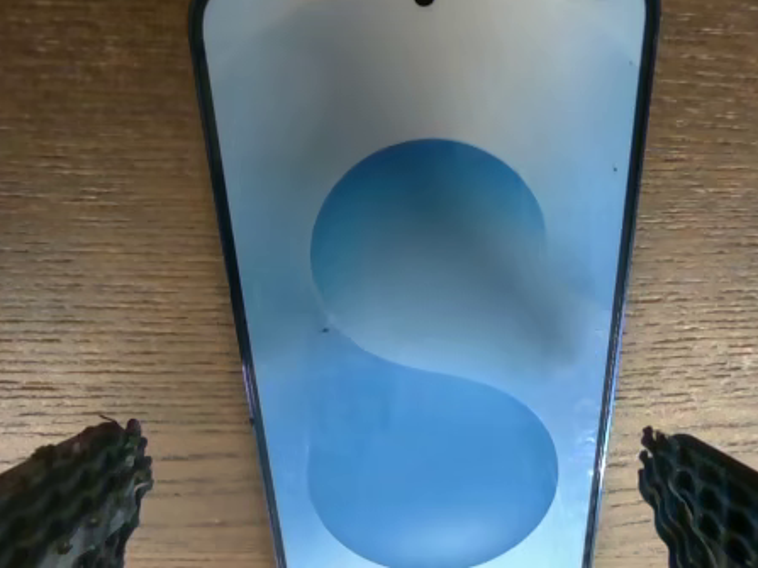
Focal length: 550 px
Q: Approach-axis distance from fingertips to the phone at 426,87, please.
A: 25 millimetres.
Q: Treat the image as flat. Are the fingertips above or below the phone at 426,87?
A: Below.
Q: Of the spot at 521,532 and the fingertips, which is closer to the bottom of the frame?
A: The spot at 521,532.
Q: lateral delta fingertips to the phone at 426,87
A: 4 millimetres right.
